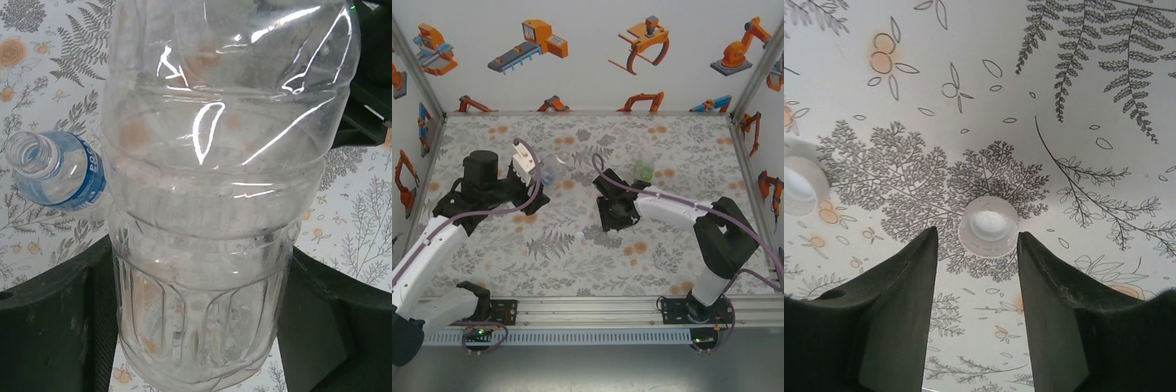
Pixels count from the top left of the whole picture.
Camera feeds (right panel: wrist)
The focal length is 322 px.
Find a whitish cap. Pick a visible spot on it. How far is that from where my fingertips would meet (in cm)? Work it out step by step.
Where the fingertips would meet: at (976, 236), depth ≈ 14.9 cm
Whitish cap: at (988, 224), depth ≈ 16.2 cm
Forward = object depth - fingertip depth = 16.2 - 14.9 = 1.3 cm
Right of the fingertips ≈ 0.6 cm
Down from the fingertips ≈ -0.4 cm
Total distance = sqrt(forward^2 + right^2 + down^2) = sqrt(1.3^2 + 0.6^2 + (-0.4)^2) = 1.5 cm
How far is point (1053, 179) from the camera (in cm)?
15.7
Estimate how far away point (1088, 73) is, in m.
0.13
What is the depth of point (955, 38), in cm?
12.9
